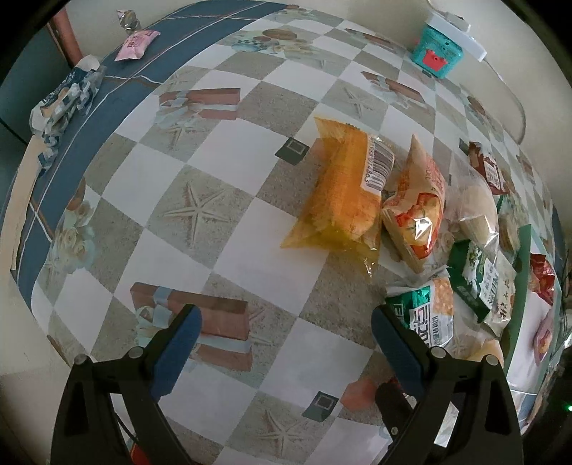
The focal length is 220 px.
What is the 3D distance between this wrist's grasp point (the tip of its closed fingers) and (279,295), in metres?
0.016

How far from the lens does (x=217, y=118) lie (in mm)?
169

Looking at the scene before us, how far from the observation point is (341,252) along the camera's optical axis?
156mm

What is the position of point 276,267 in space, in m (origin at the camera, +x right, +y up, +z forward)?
(-0.006, -0.015, 0.150)

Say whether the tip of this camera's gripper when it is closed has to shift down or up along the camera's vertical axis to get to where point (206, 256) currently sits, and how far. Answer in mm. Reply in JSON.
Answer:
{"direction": "up", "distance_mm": 27}

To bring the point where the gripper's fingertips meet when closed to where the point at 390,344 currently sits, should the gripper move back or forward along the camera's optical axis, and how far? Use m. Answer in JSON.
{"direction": "back", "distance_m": 0.045}

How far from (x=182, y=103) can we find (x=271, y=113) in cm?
9.5

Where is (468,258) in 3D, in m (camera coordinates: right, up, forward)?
(0.162, -0.011, 0.143)

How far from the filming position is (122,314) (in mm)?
131

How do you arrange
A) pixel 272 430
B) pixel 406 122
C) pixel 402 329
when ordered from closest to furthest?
pixel 402 329, pixel 272 430, pixel 406 122

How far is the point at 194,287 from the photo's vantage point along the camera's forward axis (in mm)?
142

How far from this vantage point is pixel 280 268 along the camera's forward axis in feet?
0.492

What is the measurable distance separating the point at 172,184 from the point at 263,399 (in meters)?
0.177

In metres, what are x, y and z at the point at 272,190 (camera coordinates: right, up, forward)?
(-0.010, 0.042, 0.160)

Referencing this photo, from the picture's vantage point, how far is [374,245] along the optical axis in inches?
5.06

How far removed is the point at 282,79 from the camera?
187 mm

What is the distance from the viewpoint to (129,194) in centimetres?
14.9

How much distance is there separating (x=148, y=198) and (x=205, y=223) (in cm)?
5.6

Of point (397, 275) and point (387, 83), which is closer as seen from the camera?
point (397, 275)

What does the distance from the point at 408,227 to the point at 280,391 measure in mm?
143

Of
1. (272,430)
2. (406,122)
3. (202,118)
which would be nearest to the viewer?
(272,430)

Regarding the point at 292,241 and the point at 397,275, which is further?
the point at 397,275

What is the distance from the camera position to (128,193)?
149 millimetres

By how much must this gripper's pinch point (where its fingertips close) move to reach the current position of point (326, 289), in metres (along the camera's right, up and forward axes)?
(0.029, 0.004, 0.019)

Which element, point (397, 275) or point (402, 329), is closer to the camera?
point (402, 329)

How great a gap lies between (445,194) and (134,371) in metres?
0.244

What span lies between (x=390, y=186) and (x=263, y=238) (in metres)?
0.118
